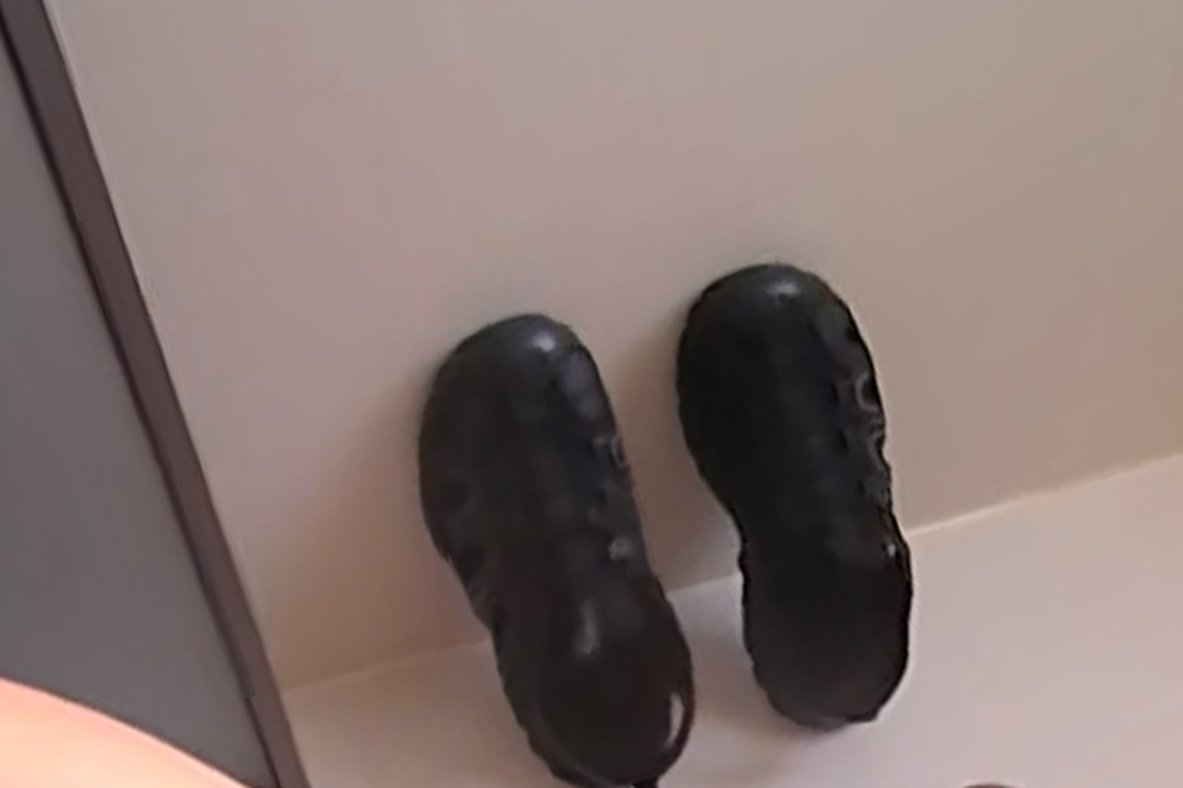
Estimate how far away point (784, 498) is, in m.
0.804
